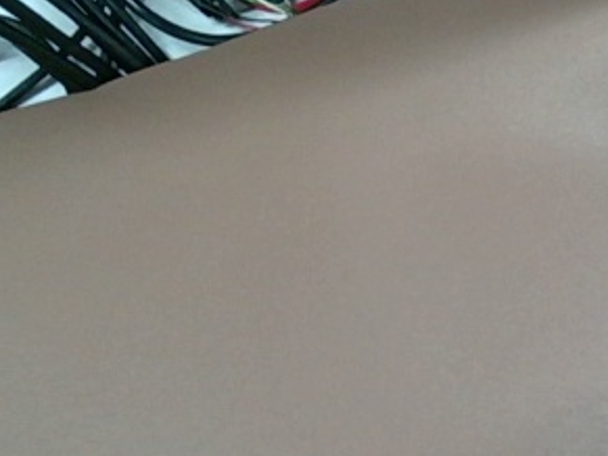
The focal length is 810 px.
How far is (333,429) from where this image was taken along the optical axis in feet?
0.894

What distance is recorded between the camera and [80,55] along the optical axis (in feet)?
1.116

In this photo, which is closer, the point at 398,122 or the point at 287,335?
the point at 287,335

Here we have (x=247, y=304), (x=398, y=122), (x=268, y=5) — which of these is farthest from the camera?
(x=268, y=5)

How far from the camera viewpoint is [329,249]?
0.303 metres

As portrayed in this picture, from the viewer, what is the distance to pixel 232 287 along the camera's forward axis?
299 millimetres

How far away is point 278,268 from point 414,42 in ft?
0.369

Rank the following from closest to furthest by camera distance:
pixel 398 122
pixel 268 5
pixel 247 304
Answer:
pixel 247 304 → pixel 398 122 → pixel 268 5

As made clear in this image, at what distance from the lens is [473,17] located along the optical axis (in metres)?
0.340

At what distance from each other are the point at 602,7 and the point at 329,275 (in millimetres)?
164

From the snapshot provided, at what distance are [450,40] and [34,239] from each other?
0.179 meters

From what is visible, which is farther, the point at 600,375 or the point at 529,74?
the point at 529,74

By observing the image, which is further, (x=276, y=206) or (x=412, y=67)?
(x=412, y=67)

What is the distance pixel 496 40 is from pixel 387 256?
0.348ft

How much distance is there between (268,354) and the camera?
0.939ft

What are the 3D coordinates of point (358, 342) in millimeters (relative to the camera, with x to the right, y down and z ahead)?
(19, 40, 286)

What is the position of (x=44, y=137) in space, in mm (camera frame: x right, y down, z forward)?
(-97, -34, 333)

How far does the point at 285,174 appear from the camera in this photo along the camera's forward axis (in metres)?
0.318

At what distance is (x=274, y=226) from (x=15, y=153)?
103 millimetres

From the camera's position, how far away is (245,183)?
318 millimetres

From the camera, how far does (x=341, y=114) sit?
32.8cm

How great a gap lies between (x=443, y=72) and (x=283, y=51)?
0.066 metres

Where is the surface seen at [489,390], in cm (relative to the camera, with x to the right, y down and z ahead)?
(6.5, 5.6, 27.4)
